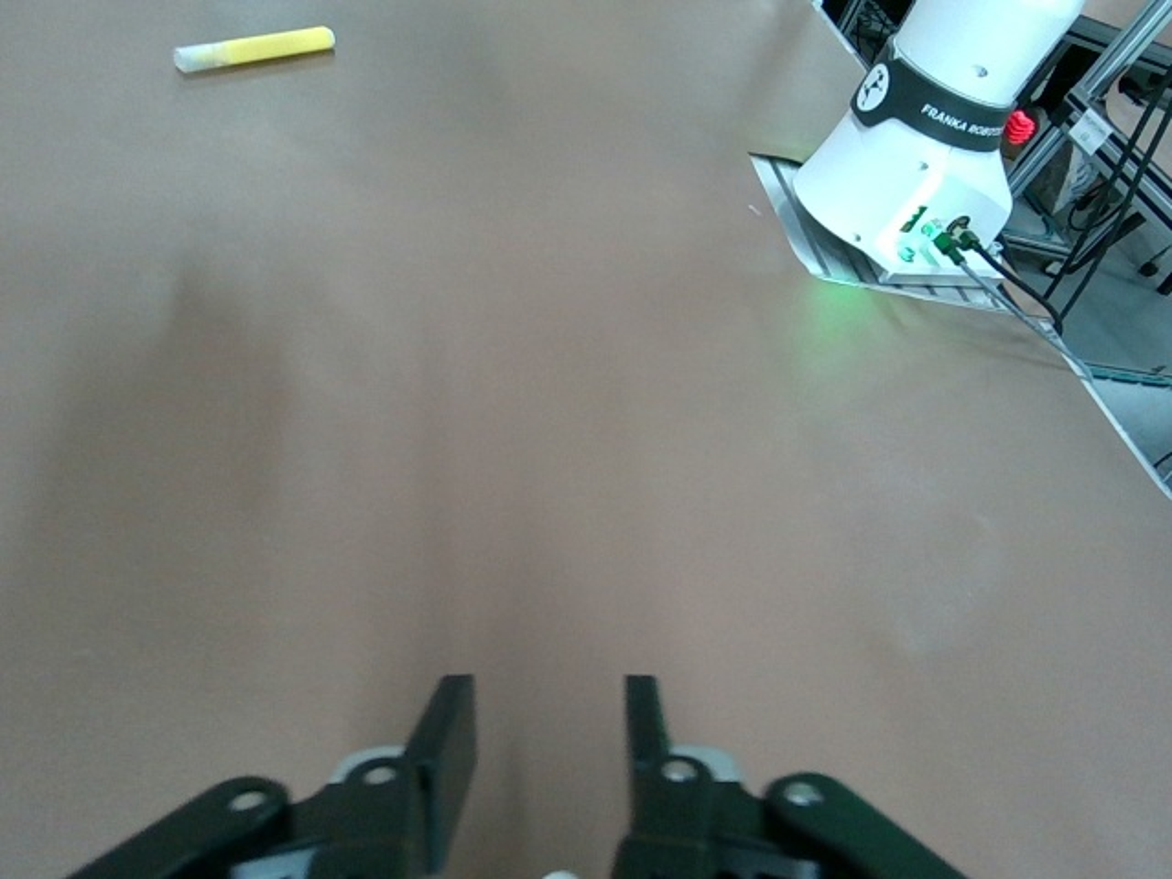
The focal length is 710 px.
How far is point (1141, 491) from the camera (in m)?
0.57
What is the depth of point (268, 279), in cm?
42.6
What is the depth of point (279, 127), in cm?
52.3
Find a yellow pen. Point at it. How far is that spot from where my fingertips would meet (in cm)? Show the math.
Where the fingertips would meet: at (547, 715), depth: about 16.4 cm
Yellow pen: at (246, 50), depth: about 55.3 cm
Ahead = object depth - fingertip depth = 55.3 - 16.4 = 38.9 cm
Right of the fingertips: about -26.1 cm
Down from the fingertips: about -37.5 cm
Distance = sqrt(ahead^2 + right^2 + down^2) = sqrt(38.9^2 + (-26.1)^2 + (-37.5)^2) = 60.0 cm
